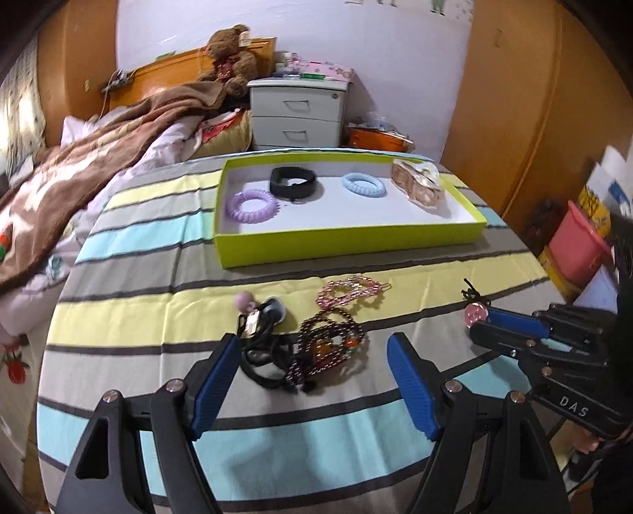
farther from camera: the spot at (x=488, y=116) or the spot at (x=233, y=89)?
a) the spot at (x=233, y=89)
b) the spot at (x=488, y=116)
a
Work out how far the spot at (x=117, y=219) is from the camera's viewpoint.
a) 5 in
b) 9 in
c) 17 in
b
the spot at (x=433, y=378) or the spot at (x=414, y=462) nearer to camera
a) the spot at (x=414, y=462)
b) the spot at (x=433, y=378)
b
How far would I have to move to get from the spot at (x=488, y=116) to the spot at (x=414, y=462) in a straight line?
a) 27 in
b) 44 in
b
